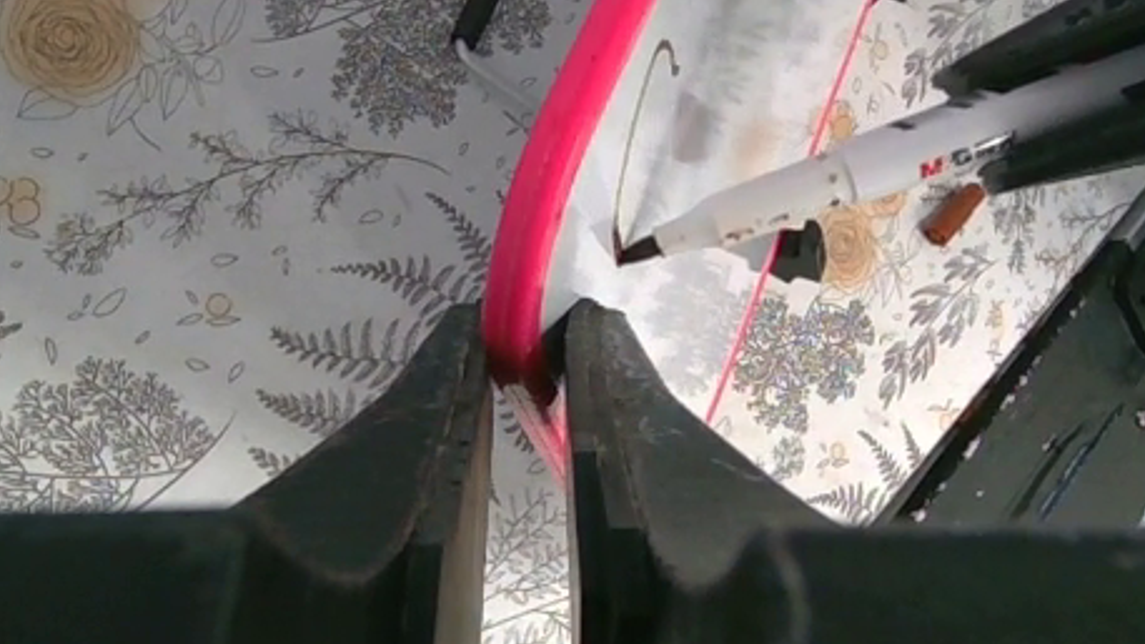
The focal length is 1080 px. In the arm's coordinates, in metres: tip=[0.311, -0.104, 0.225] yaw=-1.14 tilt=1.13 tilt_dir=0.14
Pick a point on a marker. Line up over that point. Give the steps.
Marker: at (930, 149)
Spot straight below the gripper: (190, 360)
Error right in the image ≈ 0.050 m
Error up in the image ≈ 0.027 m
Image right, in the arm's axes = (cos(yaw), sin(yaw)) = (cos(-1.14), sin(-1.14)) = (0.418, -0.909)
Image up, in the arm's axes = (-sin(yaw), cos(yaw)) = (0.909, 0.418)
Move = error right · image right + error up · image up = 0.050 · (0.418, -0.909) + 0.027 · (0.909, 0.418) = (0.045, -0.034) m
Goal = tip + move = (0.311, -0.104) + (0.045, -0.034) = (0.356, -0.138) m
Length of the move = √(0.045² + (-0.034)²) = 0.056 m
Lined up before the move (within 0.02 m)? 0.056 ≥ 0.02, so no
